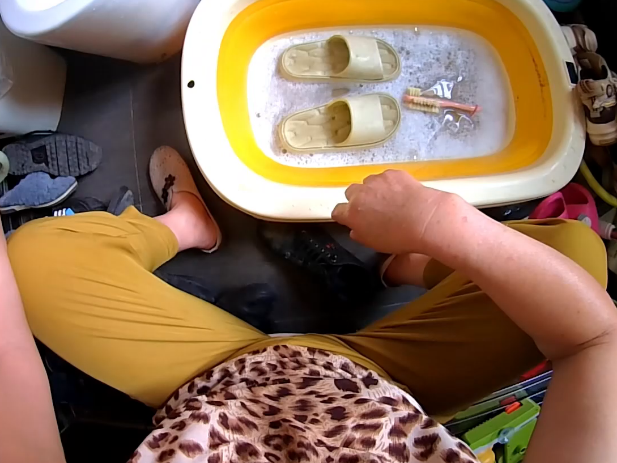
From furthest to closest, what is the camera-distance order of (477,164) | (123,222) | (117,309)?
(477,164) > (123,222) > (117,309)

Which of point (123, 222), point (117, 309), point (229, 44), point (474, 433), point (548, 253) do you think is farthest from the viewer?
point (229, 44)

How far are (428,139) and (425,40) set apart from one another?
0.231 m

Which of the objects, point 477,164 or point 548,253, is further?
point 477,164

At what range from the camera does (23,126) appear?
1.958 feet

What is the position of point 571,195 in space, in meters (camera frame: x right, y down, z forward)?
(0.533, -0.067, 0.550)

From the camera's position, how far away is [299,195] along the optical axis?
0.538 m

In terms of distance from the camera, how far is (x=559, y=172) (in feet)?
1.721

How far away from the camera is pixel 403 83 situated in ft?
2.221

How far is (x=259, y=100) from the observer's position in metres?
0.676

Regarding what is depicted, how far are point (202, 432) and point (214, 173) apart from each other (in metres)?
0.385

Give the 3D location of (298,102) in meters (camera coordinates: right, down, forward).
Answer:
(-0.017, -0.265, 0.685)

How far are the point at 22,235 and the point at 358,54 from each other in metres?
0.629

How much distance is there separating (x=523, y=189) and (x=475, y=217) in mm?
354

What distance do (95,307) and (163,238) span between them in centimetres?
20.8

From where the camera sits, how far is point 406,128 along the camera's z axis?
0.687 m

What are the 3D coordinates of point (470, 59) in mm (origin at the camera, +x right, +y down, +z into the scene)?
(385, -393, 675)

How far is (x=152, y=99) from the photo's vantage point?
69.8 cm

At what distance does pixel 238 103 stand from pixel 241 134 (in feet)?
0.213

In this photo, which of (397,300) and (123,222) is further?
(397,300)

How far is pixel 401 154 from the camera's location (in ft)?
2.273

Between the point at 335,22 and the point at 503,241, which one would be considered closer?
the point at 503,241

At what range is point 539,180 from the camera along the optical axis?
1.722 ft
